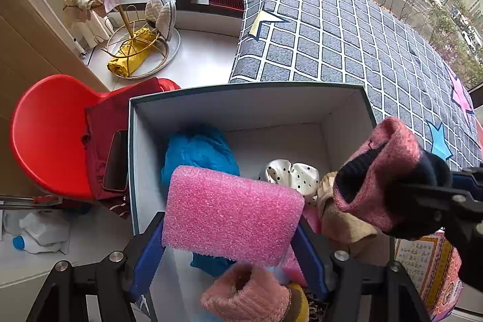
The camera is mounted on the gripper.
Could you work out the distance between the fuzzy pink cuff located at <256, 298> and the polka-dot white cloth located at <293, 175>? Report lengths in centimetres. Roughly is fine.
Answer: The distance is about 10 centimetres.
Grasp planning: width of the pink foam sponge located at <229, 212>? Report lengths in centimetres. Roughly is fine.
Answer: Just about 4 centimetres.
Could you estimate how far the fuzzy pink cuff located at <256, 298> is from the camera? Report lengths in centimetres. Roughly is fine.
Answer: Looks like 12 centimetres.
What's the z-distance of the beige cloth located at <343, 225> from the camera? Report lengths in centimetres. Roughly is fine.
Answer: Approximately 15 centimetres.
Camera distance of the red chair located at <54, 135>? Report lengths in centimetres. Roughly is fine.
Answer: It's 35 centimetres away.
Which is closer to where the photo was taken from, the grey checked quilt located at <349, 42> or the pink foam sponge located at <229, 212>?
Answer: I'd say the pink foam sponge.
